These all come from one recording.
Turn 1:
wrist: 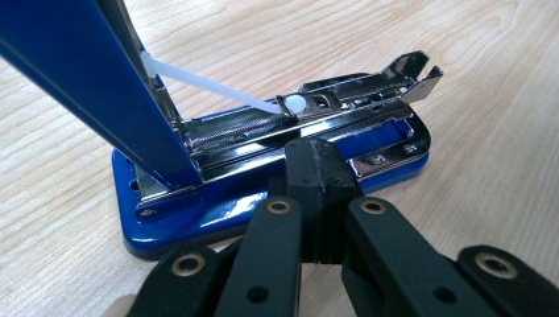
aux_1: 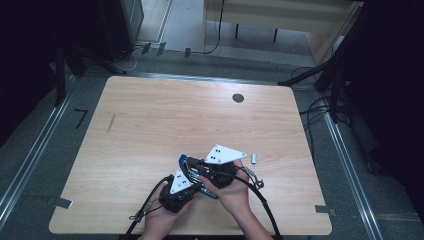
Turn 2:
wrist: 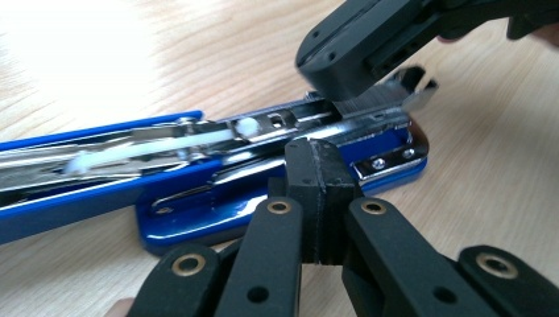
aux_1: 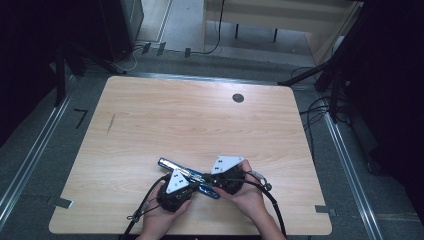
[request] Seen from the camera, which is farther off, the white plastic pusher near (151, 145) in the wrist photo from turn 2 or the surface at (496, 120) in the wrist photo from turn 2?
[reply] Probably the surface at (496, 120) in the wrist photo from turn 2.
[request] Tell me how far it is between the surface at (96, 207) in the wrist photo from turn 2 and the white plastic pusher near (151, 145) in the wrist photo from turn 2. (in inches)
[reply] My estimate is 0.9 in.
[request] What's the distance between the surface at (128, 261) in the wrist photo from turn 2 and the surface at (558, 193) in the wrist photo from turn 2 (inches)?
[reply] Looks like 8.2 in.
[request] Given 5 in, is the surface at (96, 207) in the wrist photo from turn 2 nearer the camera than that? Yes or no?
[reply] Yes.
